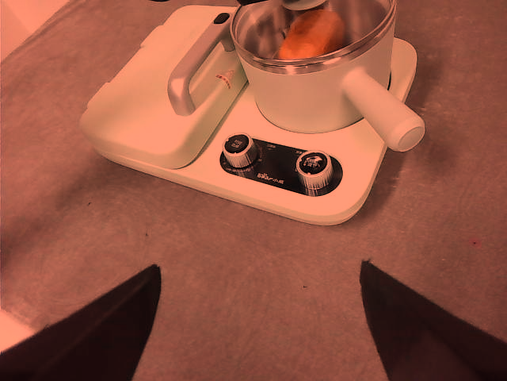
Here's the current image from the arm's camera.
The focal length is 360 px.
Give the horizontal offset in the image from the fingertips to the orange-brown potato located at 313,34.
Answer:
right 5.0 cm
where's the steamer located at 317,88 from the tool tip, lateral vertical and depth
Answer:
right 5.1 cm, up 4.0 cm, forward 22.8 cm
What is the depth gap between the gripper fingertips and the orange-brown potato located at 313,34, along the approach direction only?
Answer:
~26.1 cm
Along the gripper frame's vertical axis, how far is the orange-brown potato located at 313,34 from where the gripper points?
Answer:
up 8.6 cm
